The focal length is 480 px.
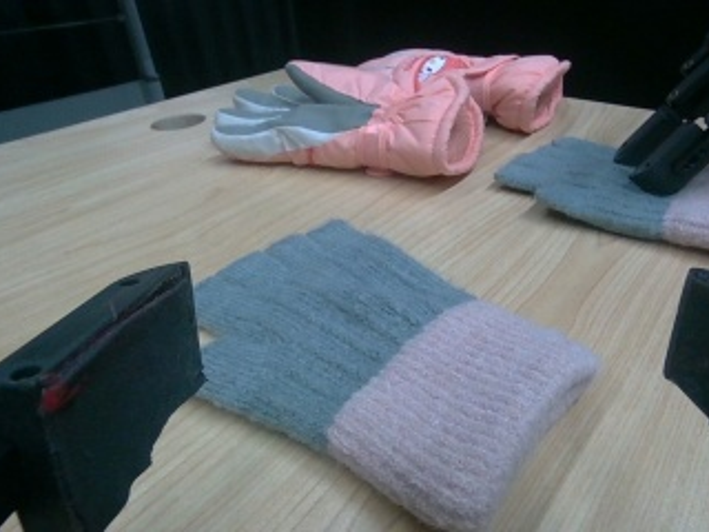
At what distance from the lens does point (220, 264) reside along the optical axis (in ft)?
0.81

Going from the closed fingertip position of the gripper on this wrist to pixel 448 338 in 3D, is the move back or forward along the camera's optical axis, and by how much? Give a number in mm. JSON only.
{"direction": "forward", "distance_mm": 49}

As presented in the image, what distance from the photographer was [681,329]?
0.270 ft

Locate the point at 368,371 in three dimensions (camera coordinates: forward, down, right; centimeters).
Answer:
(16.7, 3.6, 0.5)

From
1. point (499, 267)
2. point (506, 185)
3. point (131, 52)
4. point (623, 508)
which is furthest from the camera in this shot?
point (131, 52)

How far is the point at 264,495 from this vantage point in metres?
0.14

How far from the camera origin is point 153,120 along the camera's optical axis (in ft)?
1.54

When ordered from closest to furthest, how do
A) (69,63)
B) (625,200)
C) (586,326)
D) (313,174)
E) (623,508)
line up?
1. (623,508)
2. (586,326)
3. (625,200)
4. (313,174)
5. (69,63)

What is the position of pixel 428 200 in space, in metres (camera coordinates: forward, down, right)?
(0.290, -0.040, 0.045)

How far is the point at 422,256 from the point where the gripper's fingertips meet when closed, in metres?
0.13

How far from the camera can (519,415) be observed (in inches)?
5.20

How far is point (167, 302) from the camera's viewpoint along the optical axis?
0.08 meters

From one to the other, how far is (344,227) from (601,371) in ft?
0.47

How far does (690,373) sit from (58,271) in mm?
275

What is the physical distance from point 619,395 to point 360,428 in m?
0.09

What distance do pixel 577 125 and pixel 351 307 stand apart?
28.9 cm

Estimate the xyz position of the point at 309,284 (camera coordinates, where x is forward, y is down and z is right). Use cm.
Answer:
(21.6, 0.8, -2.0)

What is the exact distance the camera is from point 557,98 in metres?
0.39

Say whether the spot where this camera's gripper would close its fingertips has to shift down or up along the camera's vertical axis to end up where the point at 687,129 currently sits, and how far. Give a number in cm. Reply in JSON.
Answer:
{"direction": "up", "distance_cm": 7.7}

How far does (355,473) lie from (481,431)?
40 millimetres

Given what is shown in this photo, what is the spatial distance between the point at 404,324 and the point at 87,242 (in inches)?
7.77

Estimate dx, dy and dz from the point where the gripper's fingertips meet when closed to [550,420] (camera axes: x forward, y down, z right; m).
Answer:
(0.025, 0.038, 0.040)

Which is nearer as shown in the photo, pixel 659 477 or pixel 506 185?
pixel 659 477

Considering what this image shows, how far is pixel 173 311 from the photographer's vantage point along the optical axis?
0.09 m

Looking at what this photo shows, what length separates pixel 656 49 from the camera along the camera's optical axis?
0.49 metres

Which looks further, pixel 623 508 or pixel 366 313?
pixel 366 313

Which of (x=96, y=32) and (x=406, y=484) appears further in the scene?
(x=96, y=32)
